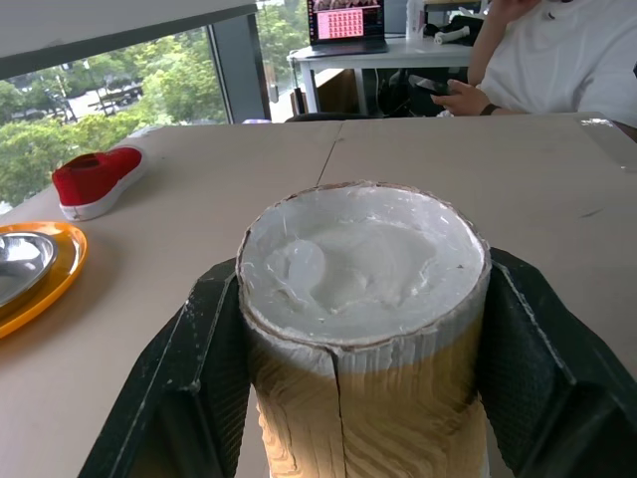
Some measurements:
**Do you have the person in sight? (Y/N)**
Y

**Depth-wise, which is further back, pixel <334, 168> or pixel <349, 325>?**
pixel <334, 168>

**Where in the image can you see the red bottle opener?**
The camera can't see the red bottle opener from here.

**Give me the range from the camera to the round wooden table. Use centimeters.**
This image doesn't seem to have a round wooden table in it.

